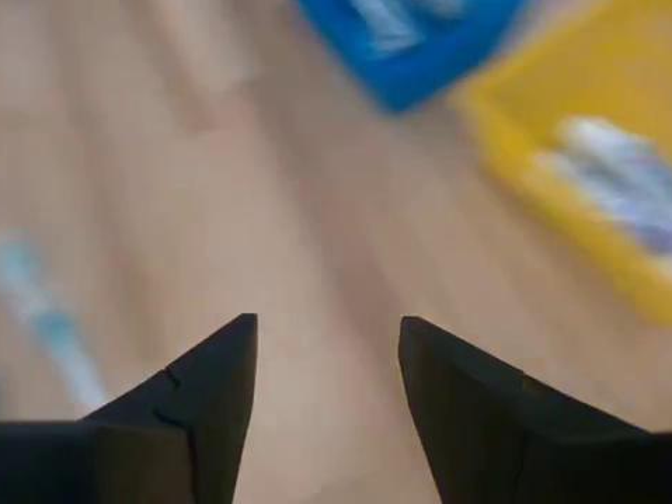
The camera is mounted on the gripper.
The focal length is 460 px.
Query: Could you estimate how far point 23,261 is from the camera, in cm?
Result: 30.5 centimeters.
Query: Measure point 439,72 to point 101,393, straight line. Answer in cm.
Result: 28.2 centimeters.
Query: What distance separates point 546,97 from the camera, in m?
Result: 0.261 meters.
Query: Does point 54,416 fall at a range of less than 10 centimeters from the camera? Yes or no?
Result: No.
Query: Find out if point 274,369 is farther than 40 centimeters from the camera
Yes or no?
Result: No.
